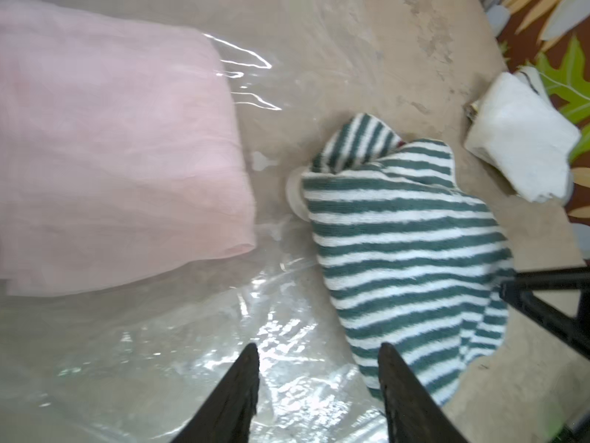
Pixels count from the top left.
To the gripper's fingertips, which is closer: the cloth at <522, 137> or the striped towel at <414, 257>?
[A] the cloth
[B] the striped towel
[B]
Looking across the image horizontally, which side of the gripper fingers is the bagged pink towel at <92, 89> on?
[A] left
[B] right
[A]
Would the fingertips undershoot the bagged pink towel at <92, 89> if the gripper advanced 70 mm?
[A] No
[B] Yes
[B]
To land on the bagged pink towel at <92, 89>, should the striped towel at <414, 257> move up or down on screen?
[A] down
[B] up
[B]
